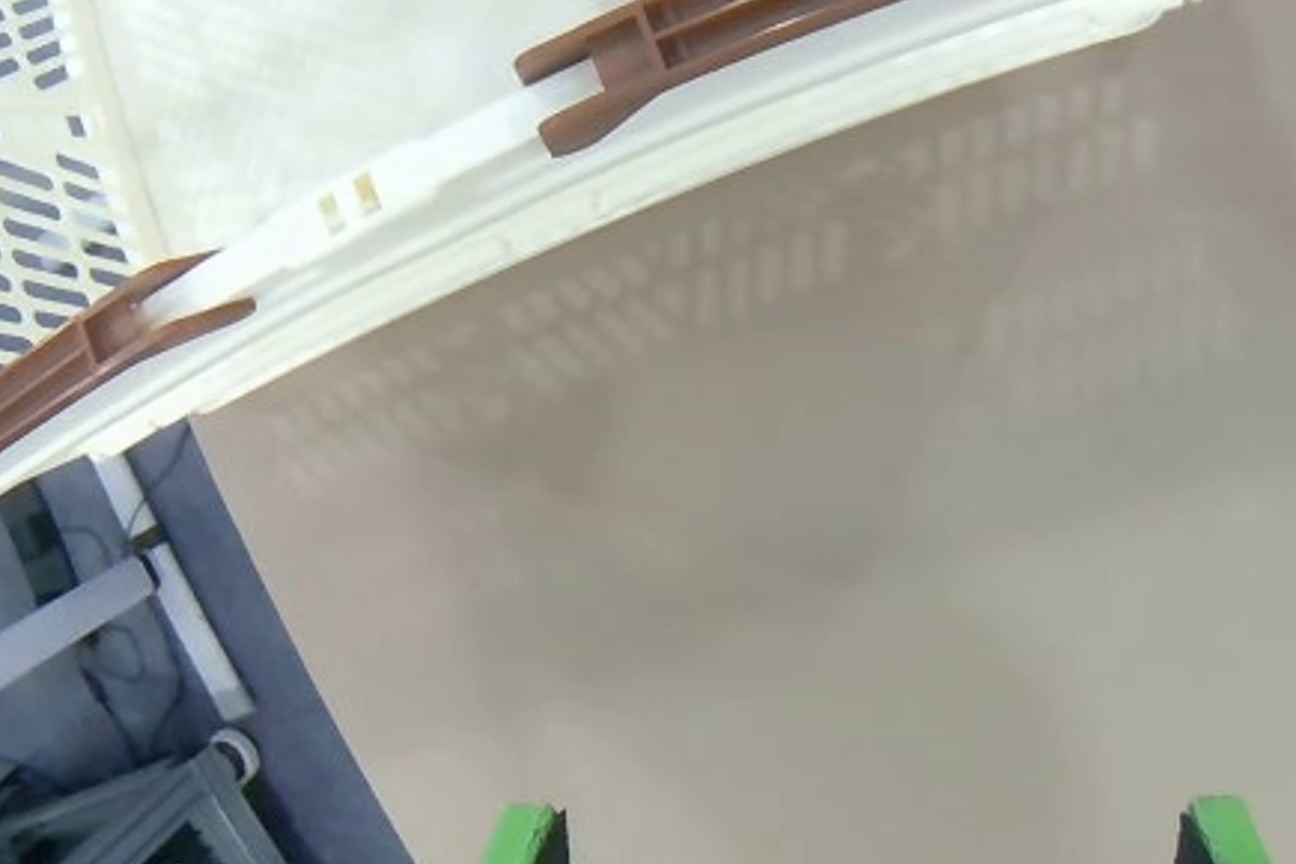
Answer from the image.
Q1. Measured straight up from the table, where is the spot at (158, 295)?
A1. It's 19.9 centimetres up.

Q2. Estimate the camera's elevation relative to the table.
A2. It's 35.7 centimetres up.

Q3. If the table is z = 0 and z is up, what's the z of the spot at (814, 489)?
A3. Its height is 0.0 centimetres.

